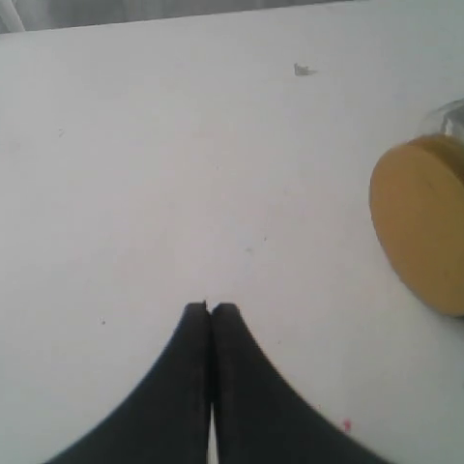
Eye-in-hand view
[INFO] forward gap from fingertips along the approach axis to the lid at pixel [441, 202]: 11 centimetres
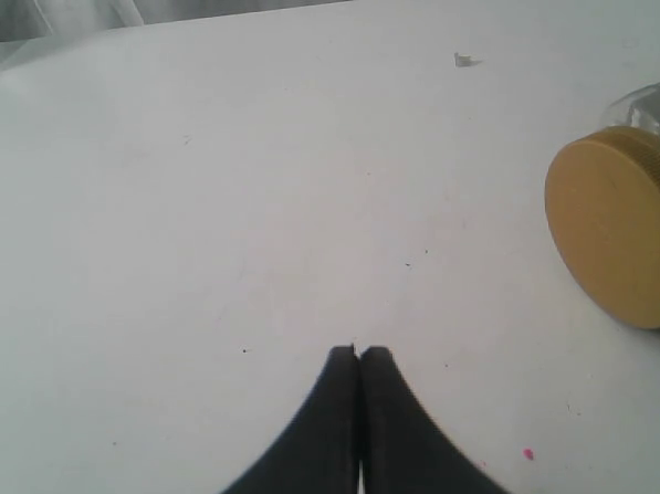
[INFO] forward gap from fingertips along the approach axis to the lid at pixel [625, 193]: 12 centimetres
